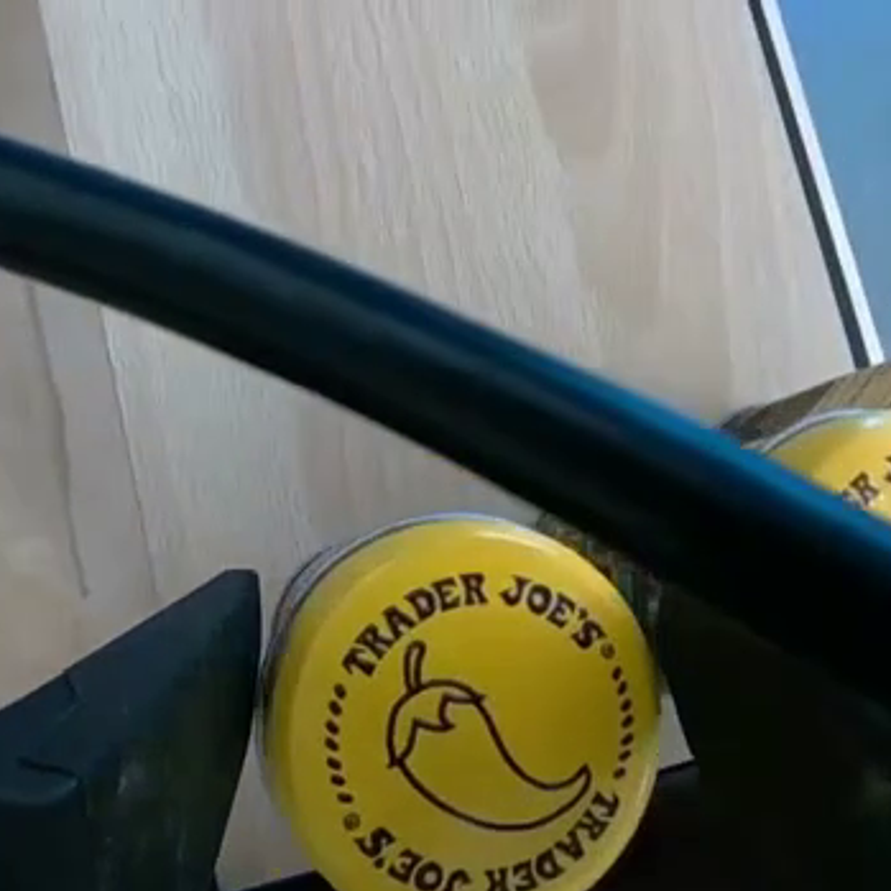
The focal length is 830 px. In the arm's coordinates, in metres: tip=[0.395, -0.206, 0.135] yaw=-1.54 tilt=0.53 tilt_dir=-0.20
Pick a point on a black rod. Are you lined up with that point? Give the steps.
Black rod: at (322, 322)
Going straight down, the gripper lands at: (464, 603)
Offset right in the picture ≈ -0.023 m
Offset up in the picture ≈ 0.017 m
Picture right, in the arm's axes = (cos(yaw), sin(yaw)) = (cos(-1.54), sin(-1.54)) = (0.031, -1.000)
Picture up, in the arm's axes = (-sin(yaw), cos(yaw)) = (1.000, 0.031)
Move = offset right × picture right + offset up × picture up = -0.023 × (0.031, -1.000) + 0.017 × (1.000, 0.031) = (0.016, 0.024) m
New position = tip + move = (0.395, -0.206) + (0.016, 0.024) = (0.411, -0.182) m
Distance to move = √(0.016² + 0.024²) = 0.029 m
Lined up (within 0.02 m)? 0.029 ≥ 0.02, so no
